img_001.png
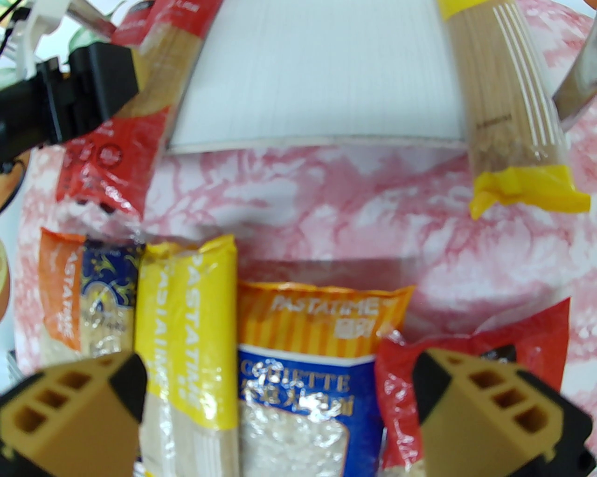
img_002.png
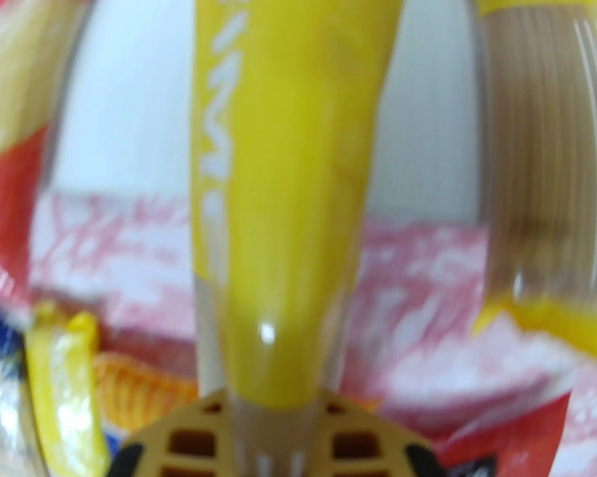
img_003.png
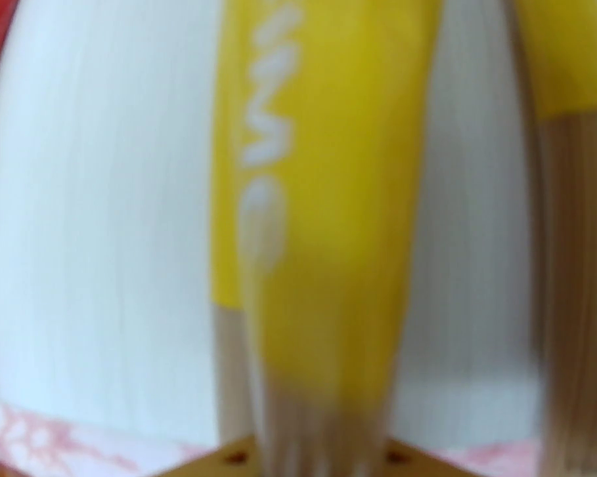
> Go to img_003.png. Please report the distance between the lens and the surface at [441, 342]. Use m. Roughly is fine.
The surface at [441, 342] sits about 0.12 meters away.
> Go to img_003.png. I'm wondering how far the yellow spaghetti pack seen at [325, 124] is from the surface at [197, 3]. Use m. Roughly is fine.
About 0.12 meters apart.
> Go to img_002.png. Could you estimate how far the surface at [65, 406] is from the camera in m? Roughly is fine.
Looks like 0.20 meters.
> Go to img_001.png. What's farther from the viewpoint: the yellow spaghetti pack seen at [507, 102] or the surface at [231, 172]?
The surface at [231, 172] is deeper.
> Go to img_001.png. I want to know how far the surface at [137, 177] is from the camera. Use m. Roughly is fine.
Looks like 0.23 meters.
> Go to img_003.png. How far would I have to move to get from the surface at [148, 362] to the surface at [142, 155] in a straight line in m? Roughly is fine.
Approximately 0.07 meters.
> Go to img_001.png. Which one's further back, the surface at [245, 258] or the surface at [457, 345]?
The surface at [245, 258] is the farther one.
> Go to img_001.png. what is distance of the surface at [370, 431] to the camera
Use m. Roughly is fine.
Estimated at 0.18 meters.
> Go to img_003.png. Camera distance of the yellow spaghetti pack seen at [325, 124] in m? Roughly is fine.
About 0.06 meters from the camera.
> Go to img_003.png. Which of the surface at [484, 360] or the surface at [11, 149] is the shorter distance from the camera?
It's the surface at [484, 360].
